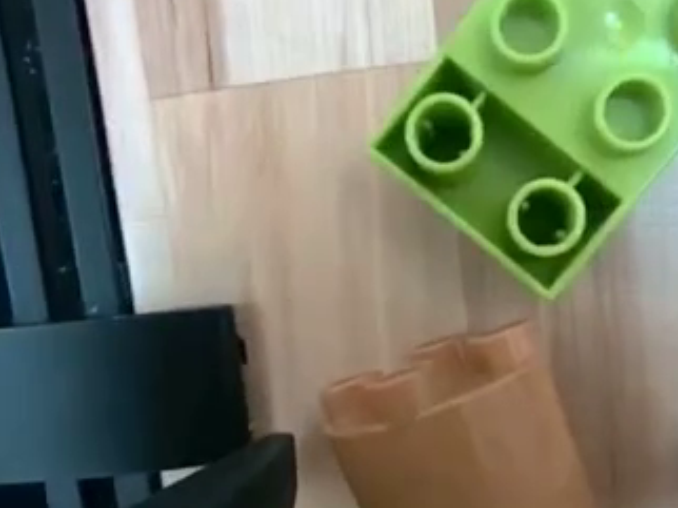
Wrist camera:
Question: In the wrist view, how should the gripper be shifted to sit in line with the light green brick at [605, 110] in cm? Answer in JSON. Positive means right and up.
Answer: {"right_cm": 0.9, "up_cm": 5.4}

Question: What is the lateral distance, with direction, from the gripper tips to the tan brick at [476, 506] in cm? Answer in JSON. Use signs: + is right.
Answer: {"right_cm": -0.5}

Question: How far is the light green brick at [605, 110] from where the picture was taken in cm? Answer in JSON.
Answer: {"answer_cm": 7.8}

